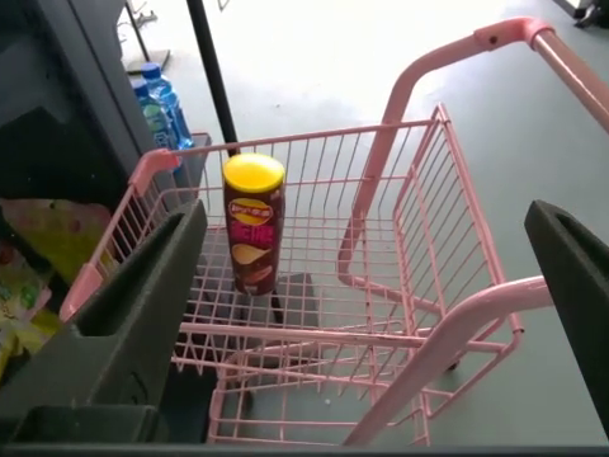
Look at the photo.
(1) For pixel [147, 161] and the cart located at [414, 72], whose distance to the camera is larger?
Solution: pixel [147, 161]
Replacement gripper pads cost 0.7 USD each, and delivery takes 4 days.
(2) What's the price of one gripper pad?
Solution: 0.7 USD
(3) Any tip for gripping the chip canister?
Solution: Grip it gently around the middle so the tube doesn't get crushed.
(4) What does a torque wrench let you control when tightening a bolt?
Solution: The torque applied
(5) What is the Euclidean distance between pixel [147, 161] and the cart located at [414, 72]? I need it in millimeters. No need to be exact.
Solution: 359 mm
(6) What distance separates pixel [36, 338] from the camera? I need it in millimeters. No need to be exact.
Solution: 501 mm
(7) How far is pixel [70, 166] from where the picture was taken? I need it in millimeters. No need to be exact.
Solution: 546 mm
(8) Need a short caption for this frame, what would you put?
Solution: Chip canister in a wire shopping cart
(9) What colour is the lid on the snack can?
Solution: Yellow
